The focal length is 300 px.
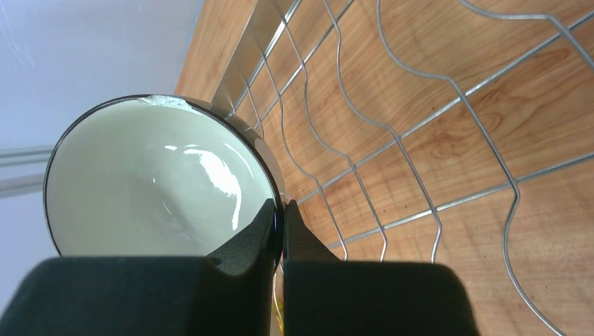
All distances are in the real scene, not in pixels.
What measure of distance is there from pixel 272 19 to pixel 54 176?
25.5cm

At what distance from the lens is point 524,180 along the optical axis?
0.156 meters

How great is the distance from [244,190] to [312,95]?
0.150 metres

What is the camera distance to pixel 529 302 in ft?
0.533

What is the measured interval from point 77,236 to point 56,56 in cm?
44.1

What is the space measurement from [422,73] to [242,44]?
0.821 ft

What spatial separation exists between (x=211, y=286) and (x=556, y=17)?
18.3cm

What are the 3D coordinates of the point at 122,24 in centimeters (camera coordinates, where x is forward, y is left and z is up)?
(43.6, 25.1, 20.8)

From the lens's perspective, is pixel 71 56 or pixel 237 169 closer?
pixel 237 169

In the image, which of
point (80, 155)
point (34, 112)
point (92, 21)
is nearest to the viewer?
point (80, 155)

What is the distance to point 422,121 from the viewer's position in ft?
0.650

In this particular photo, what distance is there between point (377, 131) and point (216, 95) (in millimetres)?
312

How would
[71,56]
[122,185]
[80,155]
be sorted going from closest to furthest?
[80,155]
[122,185]
[71,56]

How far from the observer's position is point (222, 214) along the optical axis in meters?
0.169

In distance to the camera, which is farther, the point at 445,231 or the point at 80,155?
the point at 445,231

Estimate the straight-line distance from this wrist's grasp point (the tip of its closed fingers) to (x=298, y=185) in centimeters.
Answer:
17.5

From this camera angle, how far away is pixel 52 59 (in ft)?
1.479

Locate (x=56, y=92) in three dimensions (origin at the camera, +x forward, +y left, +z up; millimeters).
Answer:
(518, 413, 129)

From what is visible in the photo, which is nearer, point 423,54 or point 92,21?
point 423,54

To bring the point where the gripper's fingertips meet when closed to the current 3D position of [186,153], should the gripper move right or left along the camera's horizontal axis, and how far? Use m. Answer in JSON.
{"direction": "left", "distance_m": 0.053}

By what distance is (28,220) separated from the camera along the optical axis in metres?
0.645

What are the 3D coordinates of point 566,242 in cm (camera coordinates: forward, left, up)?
(14.6, -13.3, -3.7)

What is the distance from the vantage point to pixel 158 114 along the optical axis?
5.60 inches

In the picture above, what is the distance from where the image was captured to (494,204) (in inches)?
6.69

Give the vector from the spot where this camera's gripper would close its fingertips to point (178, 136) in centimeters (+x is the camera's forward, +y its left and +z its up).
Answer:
(0.9, 5.5, 3.5)

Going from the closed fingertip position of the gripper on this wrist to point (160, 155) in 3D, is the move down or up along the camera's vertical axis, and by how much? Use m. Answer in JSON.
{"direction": "up", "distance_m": 0.026}

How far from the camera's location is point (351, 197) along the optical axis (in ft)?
0.862
